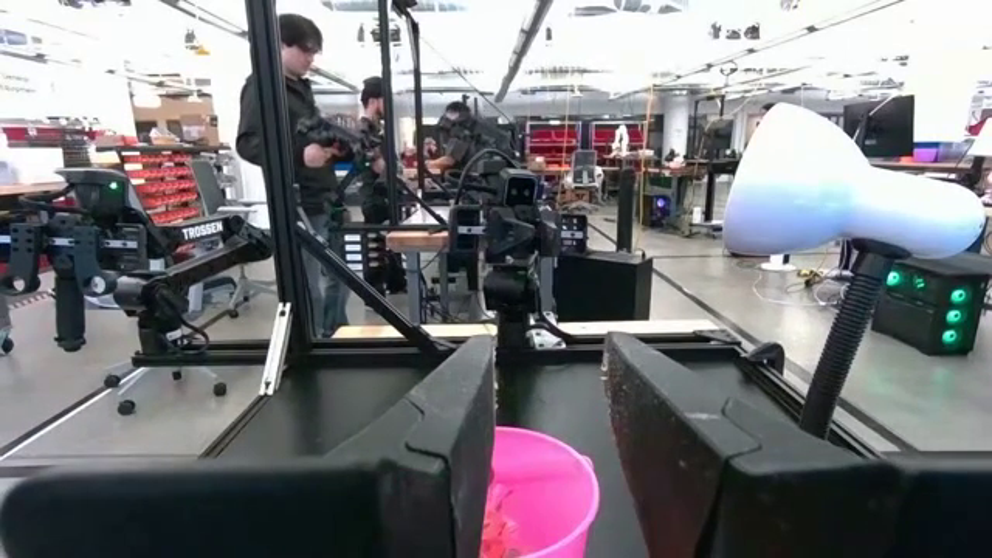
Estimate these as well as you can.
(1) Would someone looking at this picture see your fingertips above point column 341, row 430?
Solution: Yes.
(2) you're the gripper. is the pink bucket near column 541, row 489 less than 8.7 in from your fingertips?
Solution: No.
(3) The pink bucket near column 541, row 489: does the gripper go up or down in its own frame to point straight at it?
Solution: Down.
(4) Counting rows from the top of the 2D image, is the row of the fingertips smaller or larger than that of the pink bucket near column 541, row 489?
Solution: Smaller.
